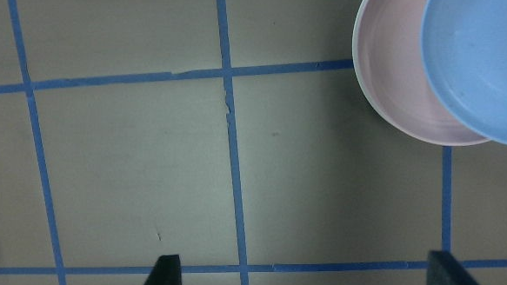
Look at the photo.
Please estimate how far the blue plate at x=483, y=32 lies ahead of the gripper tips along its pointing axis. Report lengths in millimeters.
Approximately 270 millimeters.

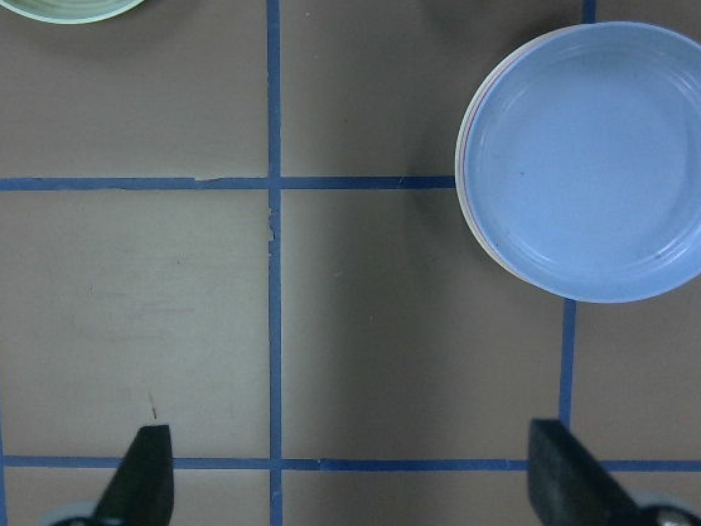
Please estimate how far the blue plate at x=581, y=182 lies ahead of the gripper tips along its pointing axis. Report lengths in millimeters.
Approximately 303 millimeters.

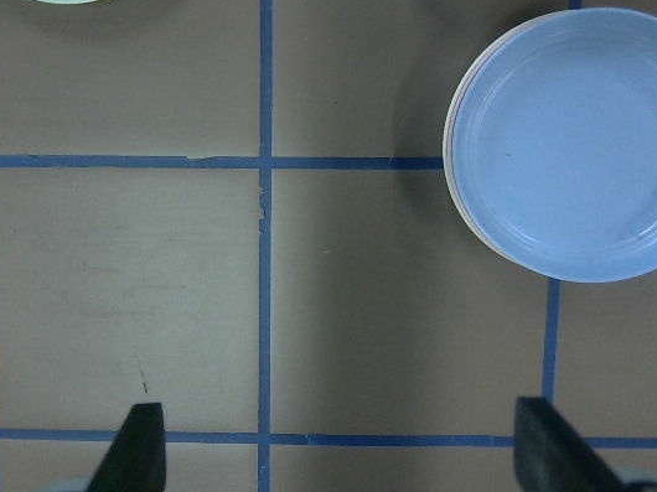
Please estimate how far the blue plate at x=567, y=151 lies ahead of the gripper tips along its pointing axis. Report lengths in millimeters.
Approximately 305 millimeters.

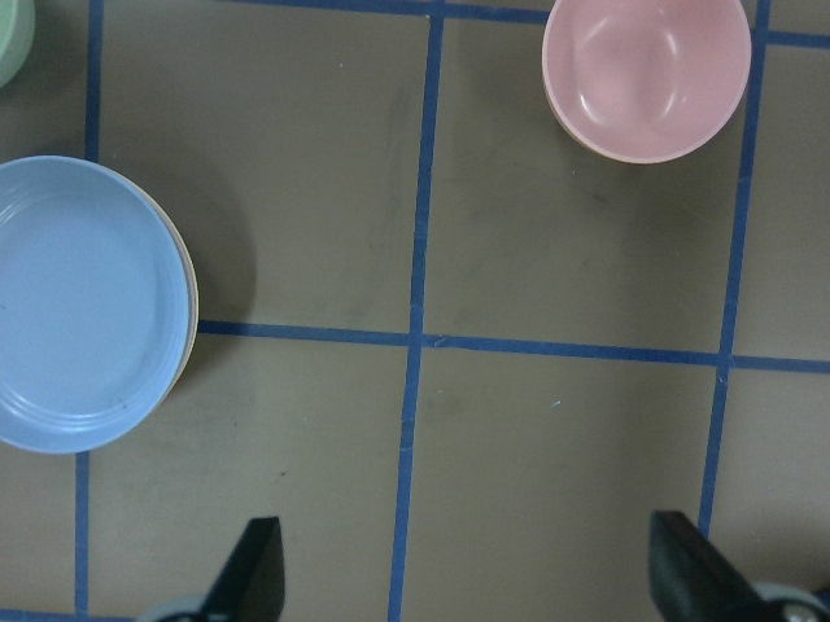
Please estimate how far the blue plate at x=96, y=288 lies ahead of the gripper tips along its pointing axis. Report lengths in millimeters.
Approximately 283 millimeters.

